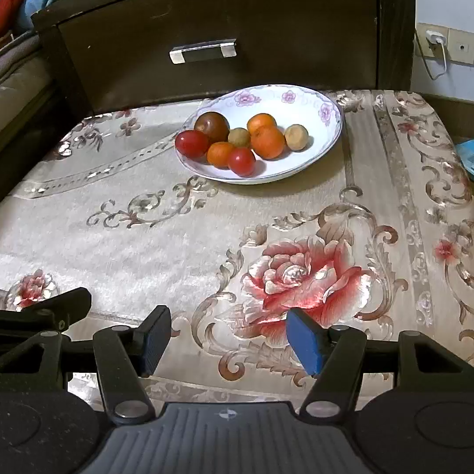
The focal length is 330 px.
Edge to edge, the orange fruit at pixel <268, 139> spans 1.3 inches.
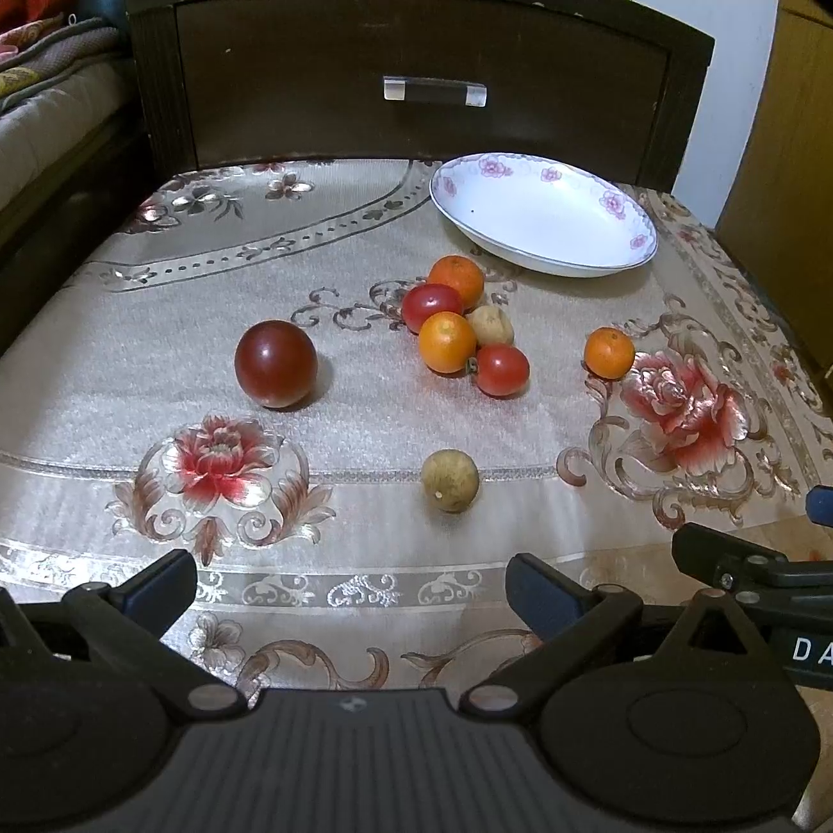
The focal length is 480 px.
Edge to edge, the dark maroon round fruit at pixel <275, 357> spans 1.6 inches.
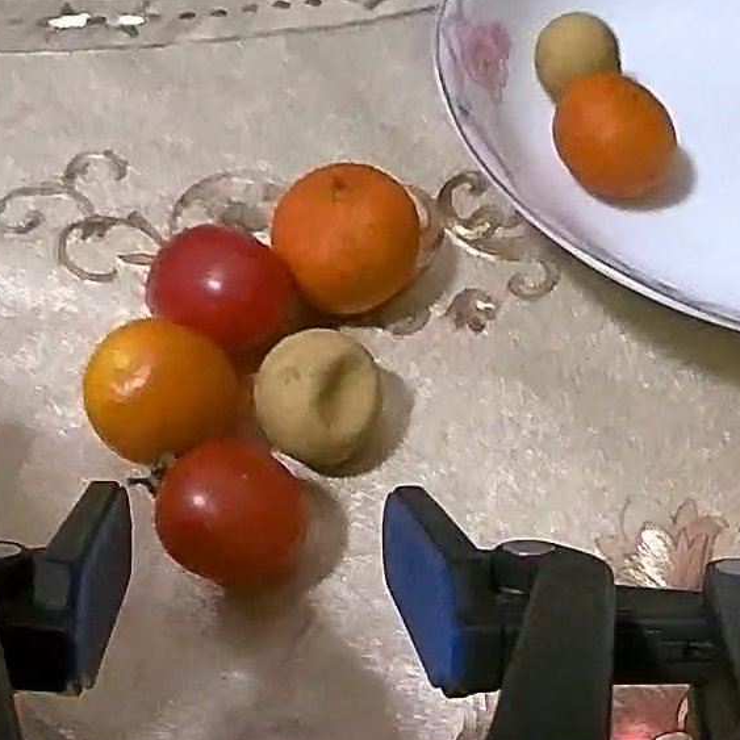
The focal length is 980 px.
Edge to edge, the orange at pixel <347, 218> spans 1.3 inches.
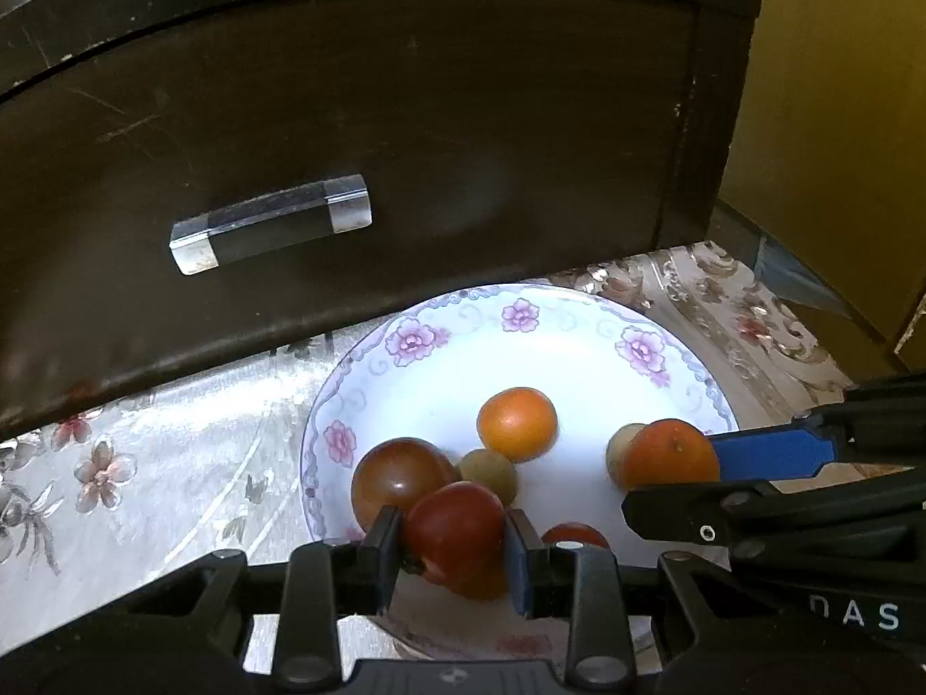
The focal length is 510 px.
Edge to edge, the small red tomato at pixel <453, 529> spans 1.2 inches.
